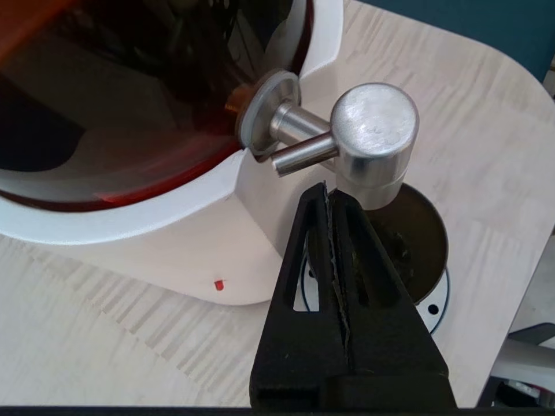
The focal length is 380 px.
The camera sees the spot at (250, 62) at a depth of 0.130 metres.
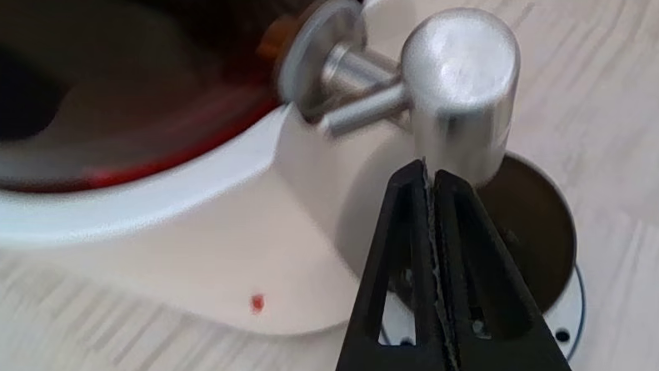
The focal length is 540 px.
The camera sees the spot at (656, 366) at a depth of 0.308 metres.
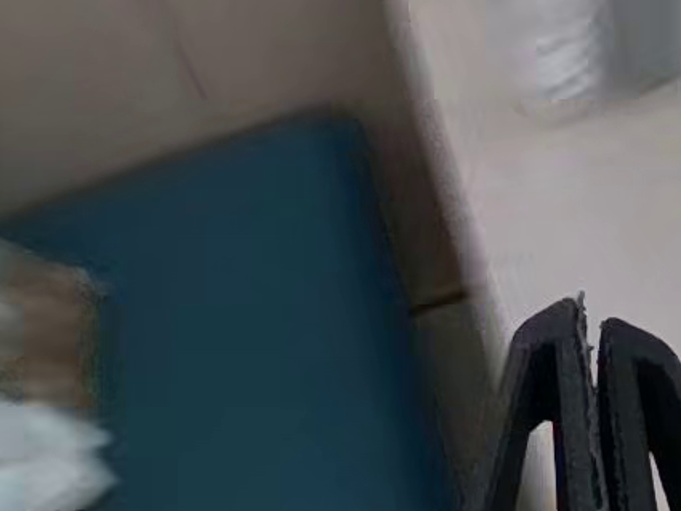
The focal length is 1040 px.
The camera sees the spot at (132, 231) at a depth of 1.332 metres.
